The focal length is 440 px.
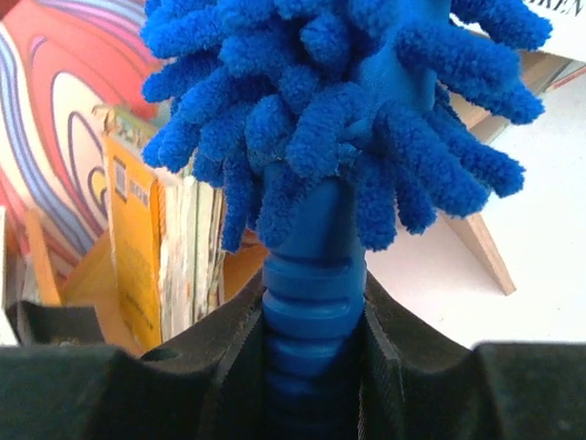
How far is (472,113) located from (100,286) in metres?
0.46

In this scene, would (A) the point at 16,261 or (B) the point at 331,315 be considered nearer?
(B) the point at 331,315

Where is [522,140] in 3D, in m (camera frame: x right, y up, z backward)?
(0.273, 0.095, -0.504)

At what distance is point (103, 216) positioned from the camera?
57.3cm

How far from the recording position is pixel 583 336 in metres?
0.37

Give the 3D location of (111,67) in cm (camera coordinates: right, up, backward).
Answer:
(-20.4, 17.3, -50.2)

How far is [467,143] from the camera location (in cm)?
9.0

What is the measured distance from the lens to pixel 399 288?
0.50 meters

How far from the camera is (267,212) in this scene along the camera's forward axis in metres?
0.09

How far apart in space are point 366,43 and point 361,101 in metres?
0.01

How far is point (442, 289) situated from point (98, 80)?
0.45 metres

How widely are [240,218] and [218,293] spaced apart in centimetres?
29.8

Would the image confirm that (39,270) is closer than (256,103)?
No

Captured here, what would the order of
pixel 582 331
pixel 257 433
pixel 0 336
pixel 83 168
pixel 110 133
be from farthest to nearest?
pixel 83 168 > pixel 110 133 > pixel 582 331 > pixel 0 336 > pixel 257 433

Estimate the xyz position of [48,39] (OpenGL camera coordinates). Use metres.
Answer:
(-0.252, 0.187, -0.462)

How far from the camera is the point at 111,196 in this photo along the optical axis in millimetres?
462

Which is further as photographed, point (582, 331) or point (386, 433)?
point (582, 331)

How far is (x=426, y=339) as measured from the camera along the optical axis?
8.2 centimetres

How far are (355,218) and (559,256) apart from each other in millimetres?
407

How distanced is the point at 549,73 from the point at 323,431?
1.859 feet

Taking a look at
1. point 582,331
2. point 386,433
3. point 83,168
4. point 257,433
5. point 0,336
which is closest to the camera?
point 386,433

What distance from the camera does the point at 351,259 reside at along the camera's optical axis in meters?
0.10

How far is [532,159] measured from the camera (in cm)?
48.6
